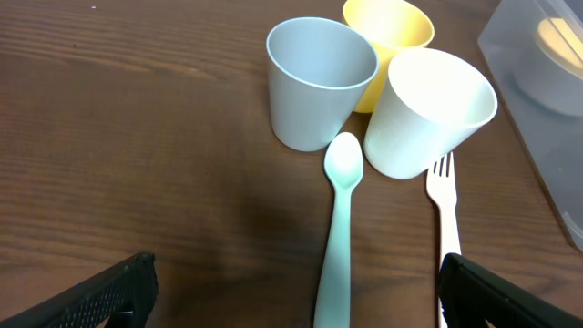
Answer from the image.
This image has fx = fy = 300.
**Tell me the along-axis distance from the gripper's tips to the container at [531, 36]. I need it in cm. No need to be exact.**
That'd be 25 cm.

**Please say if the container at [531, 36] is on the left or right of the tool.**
Right, no doubt.

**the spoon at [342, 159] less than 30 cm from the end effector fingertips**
yes

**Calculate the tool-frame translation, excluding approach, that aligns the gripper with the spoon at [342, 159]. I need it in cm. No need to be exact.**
Move 4 cm right and 3 cm down.

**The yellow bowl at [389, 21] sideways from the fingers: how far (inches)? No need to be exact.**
Approximately 3 in right.

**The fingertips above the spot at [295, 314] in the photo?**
Yes.

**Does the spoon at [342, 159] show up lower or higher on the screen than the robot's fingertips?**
The spoon at [342, 159] is higher in the image.

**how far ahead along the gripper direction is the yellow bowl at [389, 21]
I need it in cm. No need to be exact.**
Roughly 22 cm ahead of the tips.

